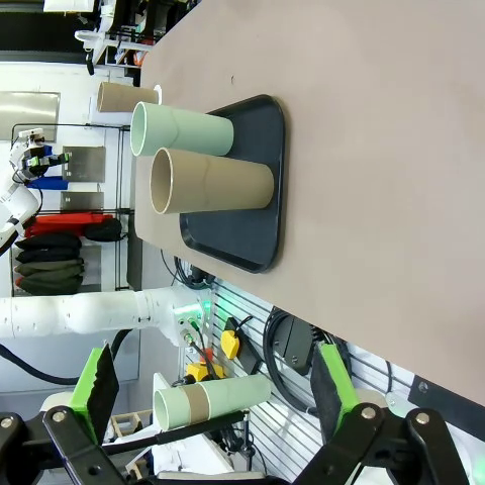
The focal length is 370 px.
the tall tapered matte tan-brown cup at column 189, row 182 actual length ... 6.7 in
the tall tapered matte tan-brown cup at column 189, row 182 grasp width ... 2.8 in
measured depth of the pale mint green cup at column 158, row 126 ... 20.5 in
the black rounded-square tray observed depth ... 23.1 in
